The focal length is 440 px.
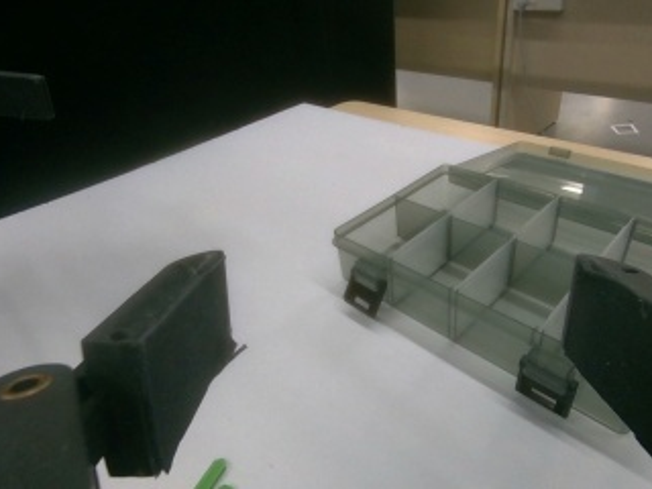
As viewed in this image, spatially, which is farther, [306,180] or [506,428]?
[306,180]

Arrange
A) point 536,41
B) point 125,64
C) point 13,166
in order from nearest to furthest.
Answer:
point 13,166 → point 125,64 → point 536,41

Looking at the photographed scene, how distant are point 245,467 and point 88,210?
1.155 ft

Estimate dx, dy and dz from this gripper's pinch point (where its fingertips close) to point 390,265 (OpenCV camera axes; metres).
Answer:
(0.022, 0.006, 0.150)

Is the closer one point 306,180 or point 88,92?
point 306,180

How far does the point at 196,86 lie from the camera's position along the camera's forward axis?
25.04 inches

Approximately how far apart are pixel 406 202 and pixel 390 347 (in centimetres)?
11.0

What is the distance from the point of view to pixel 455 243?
0.303m

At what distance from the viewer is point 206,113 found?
0.660 m

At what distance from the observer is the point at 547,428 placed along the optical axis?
20.6cm

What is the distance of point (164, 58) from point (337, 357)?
1.664ft

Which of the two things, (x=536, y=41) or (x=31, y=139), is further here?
(x=536, y=41)

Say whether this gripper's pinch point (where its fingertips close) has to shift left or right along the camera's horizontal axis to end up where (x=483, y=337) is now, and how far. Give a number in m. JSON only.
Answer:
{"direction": "right", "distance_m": 0.068}

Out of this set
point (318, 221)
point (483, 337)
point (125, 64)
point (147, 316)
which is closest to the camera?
point (147, 316)

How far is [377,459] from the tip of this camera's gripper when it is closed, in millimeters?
135

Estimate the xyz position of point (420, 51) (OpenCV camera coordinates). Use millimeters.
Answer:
(273, -552, 1250)

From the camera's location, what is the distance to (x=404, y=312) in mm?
279

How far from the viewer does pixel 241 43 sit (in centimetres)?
66.4

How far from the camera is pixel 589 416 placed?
7.88 inches

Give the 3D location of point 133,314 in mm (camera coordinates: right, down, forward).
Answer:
(-29, 11, 70)

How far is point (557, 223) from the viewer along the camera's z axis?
0.308 meters

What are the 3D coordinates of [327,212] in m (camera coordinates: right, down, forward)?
(0.002, -0.029, 0.404)

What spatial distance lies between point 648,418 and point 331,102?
813 mm

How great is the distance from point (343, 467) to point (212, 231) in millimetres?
252

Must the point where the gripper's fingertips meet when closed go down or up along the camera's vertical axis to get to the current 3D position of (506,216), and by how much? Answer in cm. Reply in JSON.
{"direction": "up", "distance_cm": 2.8}

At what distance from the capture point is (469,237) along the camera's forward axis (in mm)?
290

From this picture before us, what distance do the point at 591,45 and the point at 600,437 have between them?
106.9 cm
